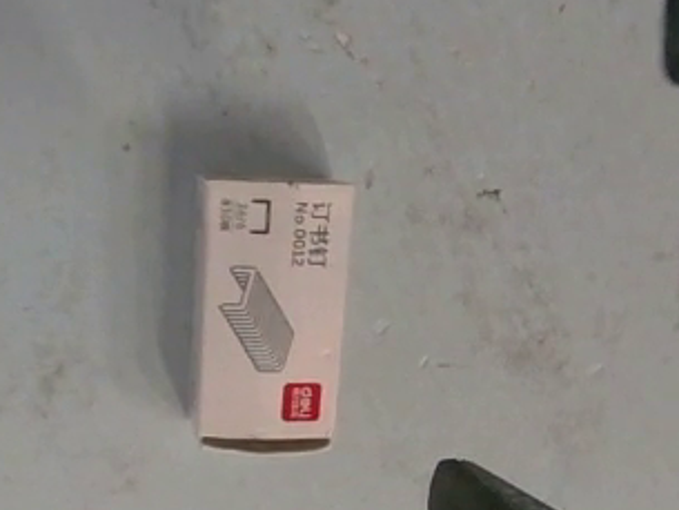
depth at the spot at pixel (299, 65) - 21.0 cm
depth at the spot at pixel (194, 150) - 20.7 cm
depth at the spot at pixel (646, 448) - 24.3 cm
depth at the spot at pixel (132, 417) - 21.1 cm
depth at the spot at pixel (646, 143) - 23.1 cm
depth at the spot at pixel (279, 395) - 20.1 cm
